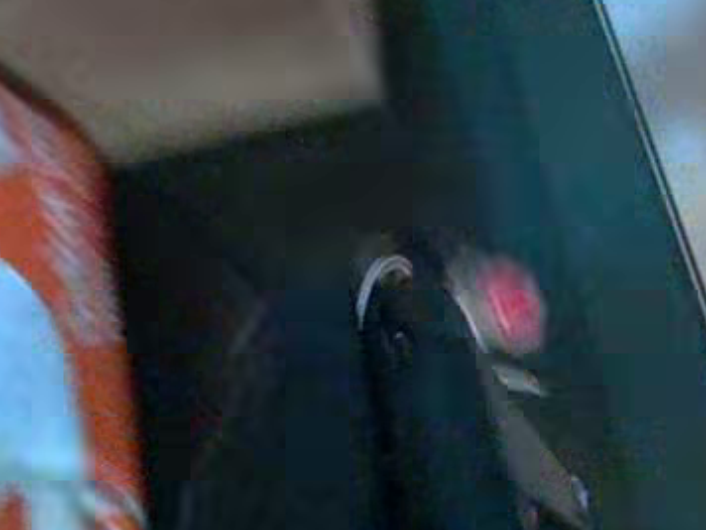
Please tell me the depth of the spot at x=284, y=437 as seen from the camera.
about 66 mm
i need the depth for the spot at x=556, y=253
about 304 mm
Which has the larger distance to the camera, the spot at x=397, y=503 or the spot at x=502, y=64?
the spot at x=502, y=64
Is the spot at x=494, y=334 in excess of 130 mm from the lens? True or false?
true
what is distance of the spot at x=377, y=431 to the camera
about 67 mm
Give the depth of the spot at x=554, y=177 relative to the camera.
about 314 mm
If I drew a straight line from the spot at x=502, y=64 to the spot at x=377, y=431, how long would it be?
about 292 mm
